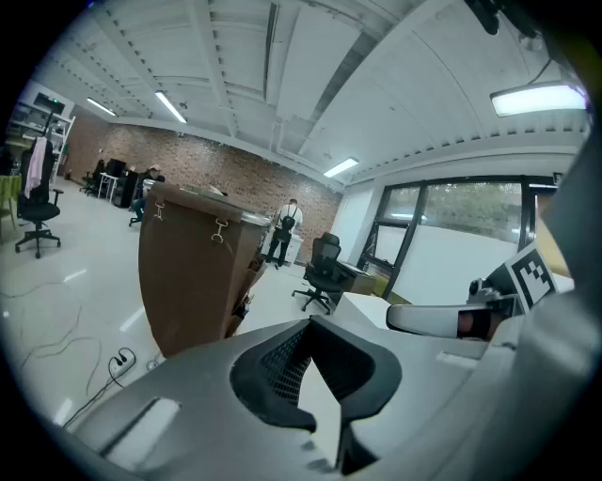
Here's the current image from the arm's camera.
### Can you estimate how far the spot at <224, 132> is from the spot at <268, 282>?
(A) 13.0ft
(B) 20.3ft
(A) 13.0ft

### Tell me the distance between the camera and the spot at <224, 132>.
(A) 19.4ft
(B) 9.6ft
(B) 9.6ft

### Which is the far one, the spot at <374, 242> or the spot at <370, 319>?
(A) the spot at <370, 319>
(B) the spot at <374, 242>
(B) the spot at <374, 242>

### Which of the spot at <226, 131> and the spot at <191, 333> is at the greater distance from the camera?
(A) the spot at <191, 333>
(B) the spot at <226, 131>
(B) the spot at <226, 131>

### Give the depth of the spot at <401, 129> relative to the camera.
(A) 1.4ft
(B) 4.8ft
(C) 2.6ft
(B) 4.8ft

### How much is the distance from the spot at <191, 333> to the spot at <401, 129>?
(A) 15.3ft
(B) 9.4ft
(B) 9.4ft

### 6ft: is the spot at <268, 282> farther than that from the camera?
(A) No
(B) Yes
(B) Yes

